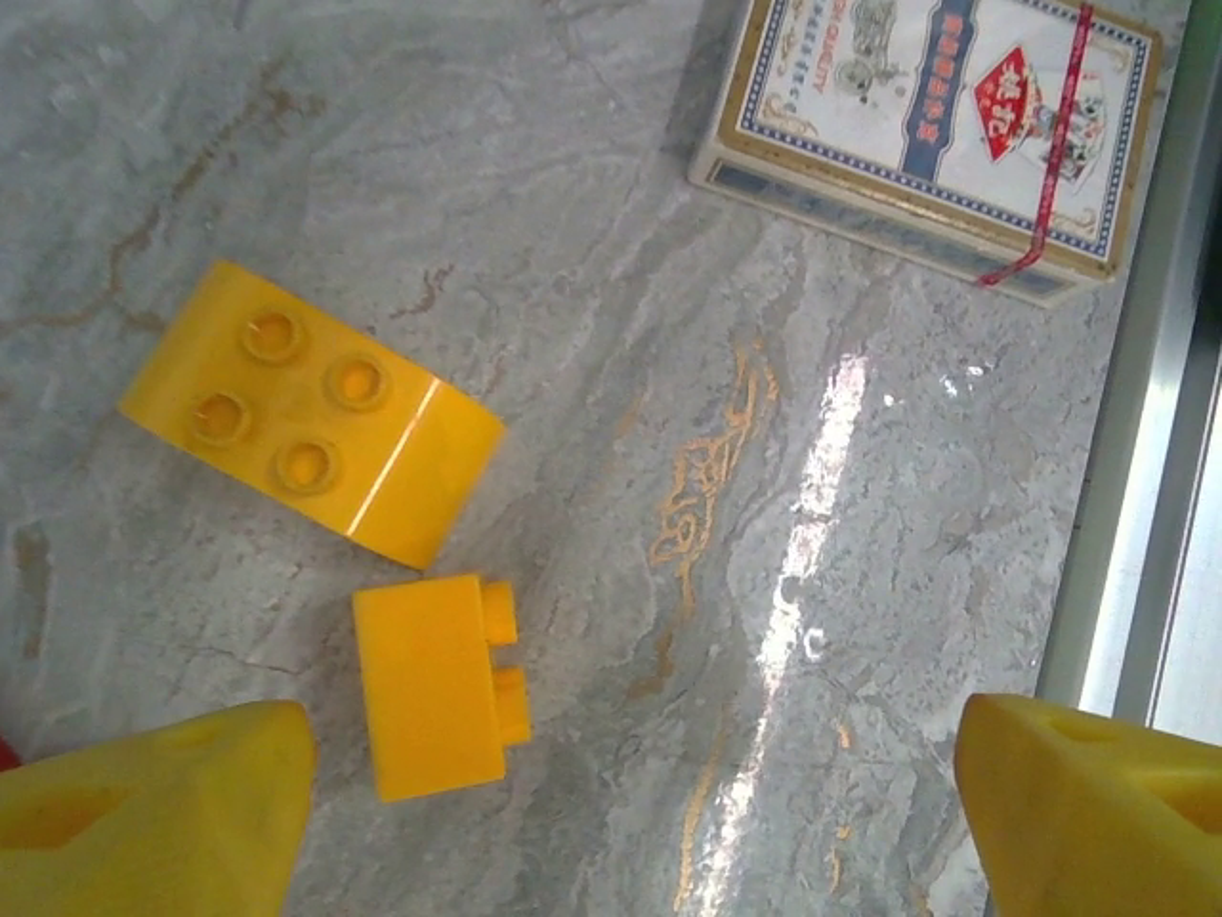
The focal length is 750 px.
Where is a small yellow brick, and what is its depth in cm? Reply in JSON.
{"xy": [436, 684], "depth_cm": 11.4}
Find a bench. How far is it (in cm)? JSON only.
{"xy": [631, 383], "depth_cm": 15.4}
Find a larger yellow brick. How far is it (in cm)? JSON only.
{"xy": [306, 411], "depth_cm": 12.5}
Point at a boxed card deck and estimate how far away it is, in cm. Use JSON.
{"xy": [932, 134], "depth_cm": 15.1}
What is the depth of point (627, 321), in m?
0.156
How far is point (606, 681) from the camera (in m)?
0.147
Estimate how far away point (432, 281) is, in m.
0.151
